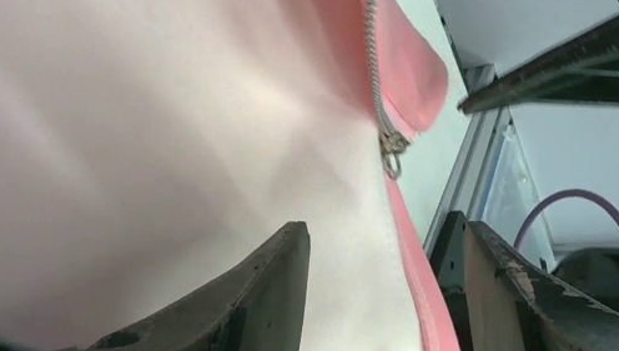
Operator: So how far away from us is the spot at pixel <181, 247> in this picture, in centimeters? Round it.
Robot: Around 14cm.
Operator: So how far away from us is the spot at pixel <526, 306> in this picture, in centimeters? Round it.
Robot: Around 8cm.
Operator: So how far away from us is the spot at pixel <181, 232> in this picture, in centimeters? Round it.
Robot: Around 14cm.
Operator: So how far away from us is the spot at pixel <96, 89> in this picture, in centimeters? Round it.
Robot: Around 12cm.
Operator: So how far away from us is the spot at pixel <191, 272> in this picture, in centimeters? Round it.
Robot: Around 14cm.
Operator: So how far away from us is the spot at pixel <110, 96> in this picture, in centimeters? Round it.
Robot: Around 13cm.
